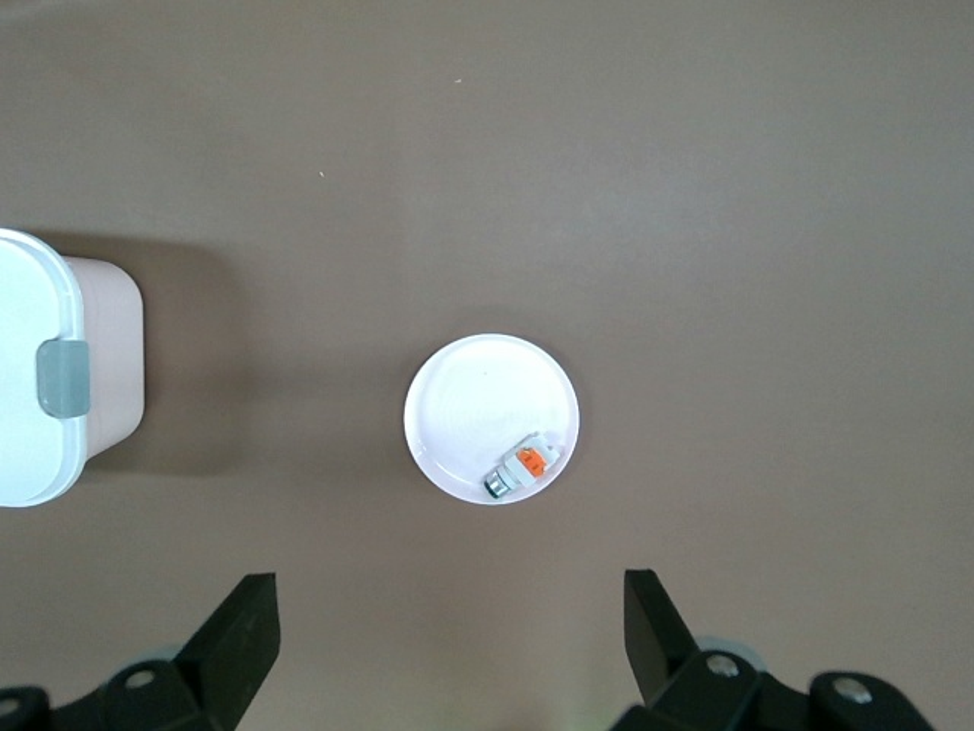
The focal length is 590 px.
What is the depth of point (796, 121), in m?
0.585
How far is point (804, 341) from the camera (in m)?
0.617
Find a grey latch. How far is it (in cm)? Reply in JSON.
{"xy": [63, 358], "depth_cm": 47.3}
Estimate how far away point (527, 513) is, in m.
0.654
